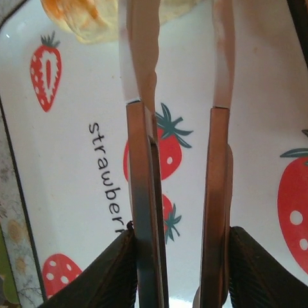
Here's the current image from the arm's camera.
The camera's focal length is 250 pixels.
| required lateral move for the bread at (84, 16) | left |
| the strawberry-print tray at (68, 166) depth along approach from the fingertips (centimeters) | 12.4 |
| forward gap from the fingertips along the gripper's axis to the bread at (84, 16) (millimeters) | 100 |
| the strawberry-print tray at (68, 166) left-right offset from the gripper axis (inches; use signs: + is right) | -3.9 |
